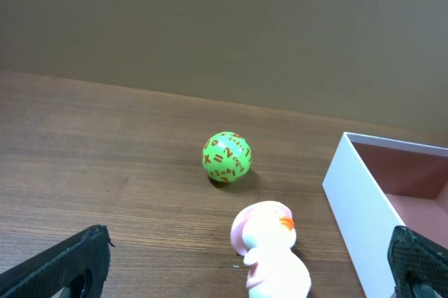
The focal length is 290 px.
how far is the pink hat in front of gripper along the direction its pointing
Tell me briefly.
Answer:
Close to 16 centimeters.
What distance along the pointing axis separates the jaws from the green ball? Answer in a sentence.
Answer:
That'd be 24 centimeters.
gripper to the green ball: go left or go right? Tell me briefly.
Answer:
Left, that's it.
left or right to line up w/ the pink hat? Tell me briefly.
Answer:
Right, no doubt.
